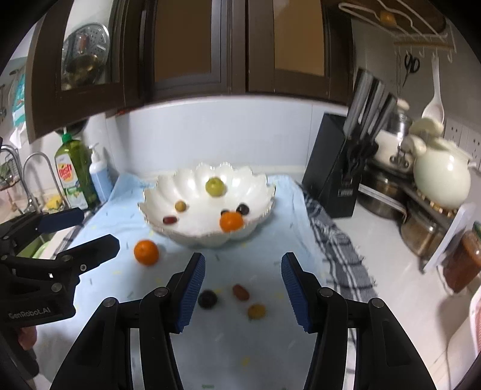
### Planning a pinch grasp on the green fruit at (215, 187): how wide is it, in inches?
Around 2 inches, I'd say.

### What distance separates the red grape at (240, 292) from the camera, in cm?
Maybe 24 centimetres.

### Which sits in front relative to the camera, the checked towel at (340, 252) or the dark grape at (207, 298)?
Going with the dark grape.

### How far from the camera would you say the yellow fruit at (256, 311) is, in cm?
It's 21 centimetres away.

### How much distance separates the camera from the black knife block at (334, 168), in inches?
I'd estimate 14 inches.

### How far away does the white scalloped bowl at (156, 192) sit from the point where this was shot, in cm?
40 centimetres, roughly.

